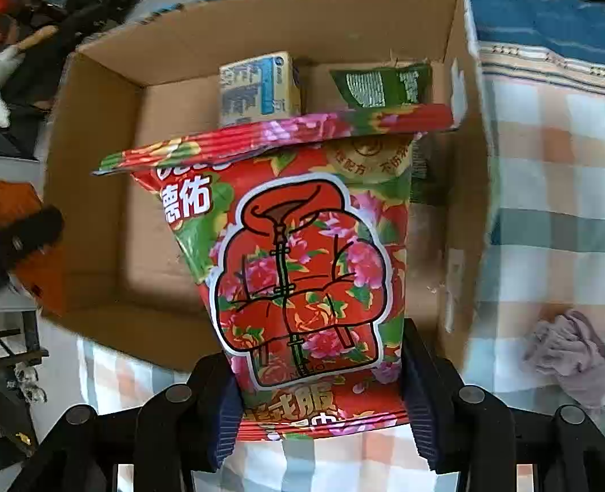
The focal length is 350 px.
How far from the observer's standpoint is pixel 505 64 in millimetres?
229

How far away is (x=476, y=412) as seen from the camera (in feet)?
0.22

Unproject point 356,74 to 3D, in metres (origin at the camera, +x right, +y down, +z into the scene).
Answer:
(0.039, -0.128, 0.239)

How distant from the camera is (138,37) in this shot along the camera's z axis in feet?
0.75

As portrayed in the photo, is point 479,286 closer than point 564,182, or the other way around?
point 479,286

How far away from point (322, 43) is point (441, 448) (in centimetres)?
26.8

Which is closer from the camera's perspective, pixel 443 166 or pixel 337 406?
pixel 337 406

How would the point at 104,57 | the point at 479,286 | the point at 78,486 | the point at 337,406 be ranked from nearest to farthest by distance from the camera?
1. the point at 78,486
2. the point at 337,406
3. the point at 479,286
4. the point at 104,57

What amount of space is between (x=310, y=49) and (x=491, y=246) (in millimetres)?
207

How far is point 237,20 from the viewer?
214mm

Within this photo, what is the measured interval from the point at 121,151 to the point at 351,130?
0.32 m

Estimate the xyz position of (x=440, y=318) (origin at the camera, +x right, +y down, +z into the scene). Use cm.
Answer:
(9.5, 5.1, 22.8)

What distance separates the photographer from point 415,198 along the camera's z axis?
22.6cm

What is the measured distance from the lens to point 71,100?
247mm

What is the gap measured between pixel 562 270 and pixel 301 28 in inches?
10.58

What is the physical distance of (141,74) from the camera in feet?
0.96

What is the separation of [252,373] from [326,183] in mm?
57

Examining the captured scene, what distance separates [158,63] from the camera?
0.27 metres

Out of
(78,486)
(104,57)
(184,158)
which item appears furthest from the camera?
(104,57)

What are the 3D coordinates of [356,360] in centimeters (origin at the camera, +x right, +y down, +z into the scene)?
(1.5, 3.3, 9.6)

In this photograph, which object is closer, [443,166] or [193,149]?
[193,149]

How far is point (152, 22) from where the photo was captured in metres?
0.21

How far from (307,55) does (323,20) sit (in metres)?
0.05
